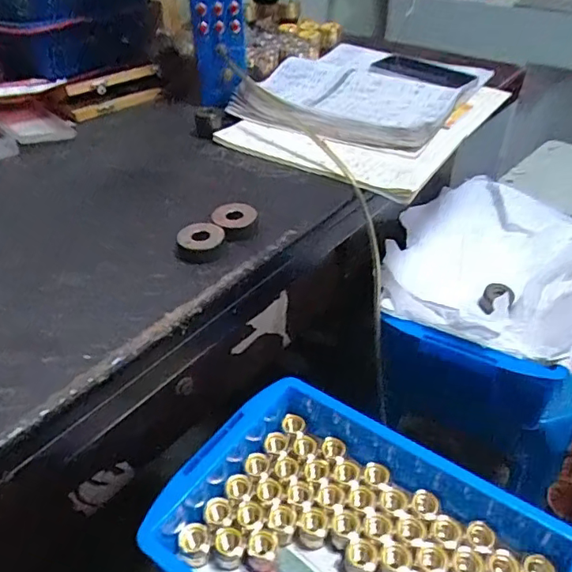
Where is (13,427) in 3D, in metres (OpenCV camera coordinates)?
(-0.166, 0.087, 0.324)

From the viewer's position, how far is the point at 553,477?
0.730 meters

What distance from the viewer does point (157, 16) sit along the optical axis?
2.854ft

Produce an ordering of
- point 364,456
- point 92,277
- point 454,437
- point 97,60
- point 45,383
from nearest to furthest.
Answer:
point 45,383 < point 92,277 < point 364,456 < point 454,437 < point 97,60

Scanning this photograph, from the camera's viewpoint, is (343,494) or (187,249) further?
(343,494)

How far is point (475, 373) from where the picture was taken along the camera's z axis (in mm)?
676

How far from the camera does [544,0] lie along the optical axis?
1253 mm

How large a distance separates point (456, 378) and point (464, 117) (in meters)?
0.333

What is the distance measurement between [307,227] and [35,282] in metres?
0.240

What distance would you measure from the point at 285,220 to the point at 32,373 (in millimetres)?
246

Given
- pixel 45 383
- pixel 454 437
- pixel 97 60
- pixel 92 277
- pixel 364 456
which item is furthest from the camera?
pixel 97 60

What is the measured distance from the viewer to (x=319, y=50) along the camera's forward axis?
84.6cm

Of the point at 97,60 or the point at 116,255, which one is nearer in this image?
the point at 116,255

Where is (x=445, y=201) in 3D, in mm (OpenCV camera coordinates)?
(255, -134, 845)

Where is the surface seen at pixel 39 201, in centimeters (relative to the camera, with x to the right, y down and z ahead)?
(-25.0, -8.6, 53.7)

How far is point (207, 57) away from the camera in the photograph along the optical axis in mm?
660

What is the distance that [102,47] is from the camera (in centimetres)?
80.7

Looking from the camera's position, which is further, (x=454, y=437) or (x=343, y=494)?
(x=454, y=437)

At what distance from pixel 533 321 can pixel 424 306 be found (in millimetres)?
143

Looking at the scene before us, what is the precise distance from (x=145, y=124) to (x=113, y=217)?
199mm

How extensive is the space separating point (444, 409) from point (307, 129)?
1.354 ft

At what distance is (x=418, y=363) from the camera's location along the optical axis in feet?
2.256

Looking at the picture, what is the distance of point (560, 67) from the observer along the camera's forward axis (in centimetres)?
135.1
